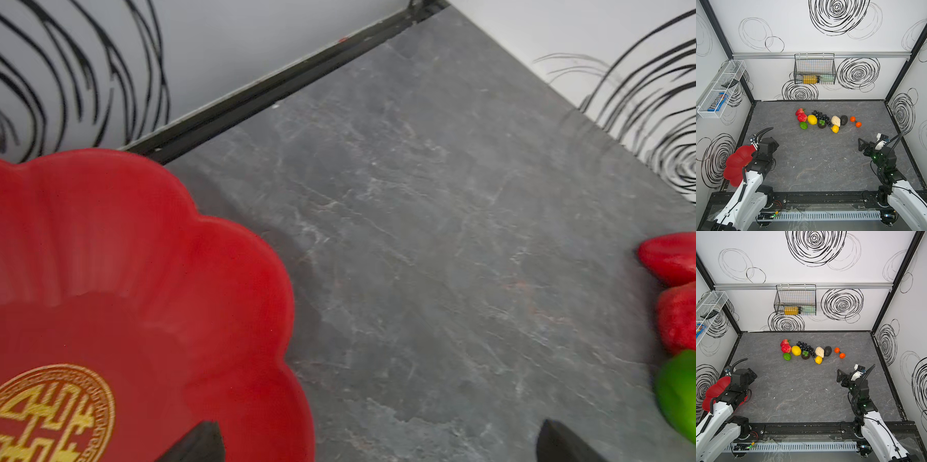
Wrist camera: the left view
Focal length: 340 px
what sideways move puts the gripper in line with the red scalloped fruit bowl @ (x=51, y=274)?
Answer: Left 18.5 cm
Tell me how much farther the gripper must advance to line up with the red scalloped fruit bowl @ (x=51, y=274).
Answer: Roughly 10.7 cm
